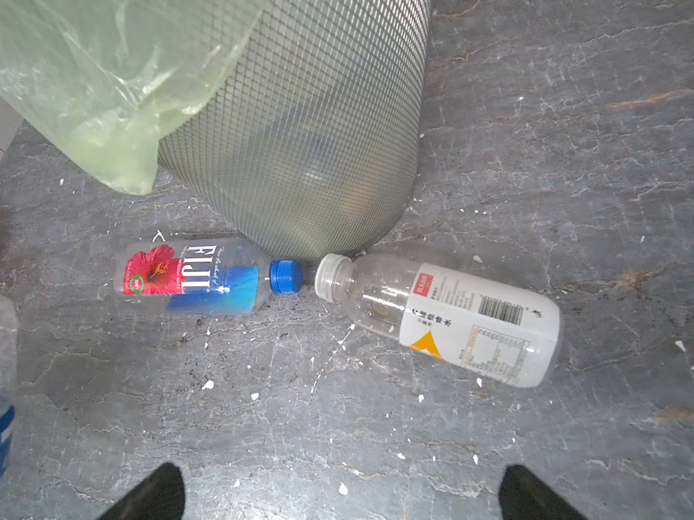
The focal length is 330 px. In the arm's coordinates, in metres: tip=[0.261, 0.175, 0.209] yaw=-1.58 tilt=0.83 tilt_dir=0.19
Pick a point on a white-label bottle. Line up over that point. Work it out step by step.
White-label bottle: pixel (488, 326)
Going straight down, the gripper lands at: (396, 439)
Gap right in the picture ≈ 0.070 m
Gap up in the picture ≈ 0.071 m
Picture right, in the arm's axes = (cos(yaw), sin(yaw)) = (cos(-1.58), sin(-1.58)) = (-0.009, -1.000)
Picture up, in the arm's axes = (-sin(yaw), cos(yaw)) = (1.000, -0.009)
Move = gap right * picture right + gap up * picture up = 0.070 * (-0.009, -1.000) + 0.071 * (1.000, -0.009) = (0.070, -0.071) m
Goal = tip + move = (0.261, 0.175) + (0.070, -0.071) = (0.331, 0.104) m
Distance to move = sqrt(0.070^2 + (-0.071)^2) = 0.100 m
Lined up before the move (within 0.02 m)? 0.100 >= 0.02, so no
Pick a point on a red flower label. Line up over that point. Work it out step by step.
Red flower label: pixel (154, 270)
Going straight down, the gripper lands at: (396, 439)
Gap right in the picture ≈ -0.207 m
Gap up in the picture ≈ 0.131 m
Picture right, in the arm's axes = (cos(yaw), sin(yaw)) = (cos(-1.58), sin(-1.58)) = (-0.009, -1.000)
Picture up, in the arm's axes = (-sin(yaw), cos(yaw)) = (1.000, -0.009)
Move = gap right * picture right + gap up * picture up = -0.207 * (-0.009, -1.000) + 0.131 * (1.000, -0.009) = (0.133, 0.206) m
Goal = tip + move = (0.261, 0.175) + (0.133, 0.206) = (0.394, 0.381) m
Distance to move = sqrt(0.133^2 + 0.206^2) = 0.245 m
Lined up before the move (within 0.02 m)? 0.245 >= 0.02, so no
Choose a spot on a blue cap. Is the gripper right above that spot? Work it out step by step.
Blue cap: pixel (287, 280)
Going straight down, the gripper lands at: (396, 439)
Gap right in the picture ≈ -0.089 m
Gap up in the picture ≈ 0.122 m
Picture right, in the arm's axes = (cos(yaw), sin(yaw)) = (cos(-1.58), sin(-1.58)) = (-0.009, -1.000)
Picture up, in the arm's axes = (-sin(yaw), cos(yaw)) = (1.000, -0.009)
Move = gap right * picture right + gap up * picture up = -0.089 * (-0.009, -1.000) + 0.122 * (1.000, -0.009) = (0.123, 0.088) m
Goal = tip + move = (0.261, 0.175) + (0.123, 0.088) = (0.384, 0.263) m
Distance to move = sqrt(0.123^2 + 0.088^2) = 0.151 m
Lined up (within 0.02 m)? 0.151 >= 0.02, so no
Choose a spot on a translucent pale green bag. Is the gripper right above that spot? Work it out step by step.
Translucent pale green bag: pixel (106, 69)
Going straight down, the gripper lands at: (396, 439)
Gap right in the picture ≈ -0.078 m
Gap up in the picture ≈ 0.119 m
Picture right, in the arm's axes = (cos(yaw), sin(yaw)) = (cos(-1.58), sin(-1.58)) = (-0.009, -1.000)
Picture up, in the arm's axes = (-sin(yaw), cos(yaw)) = (1.000, -0.009)
Move = gap right * picture right + gap up * picture up = -0.078 * (-0.009, -1.000) + 0.119 * (1.000, -0.009) = (0.120, 0.077) m
Goal = tip + move = (0.261, 0.175) + (0.120, 0.077) = (0.381, 0.252) m
Distance to move = sqrt(0.120^2 + 0.077^2) = 0.143 m
Lined up (within 0.02 m)? 0.143 >= 0.02, so no
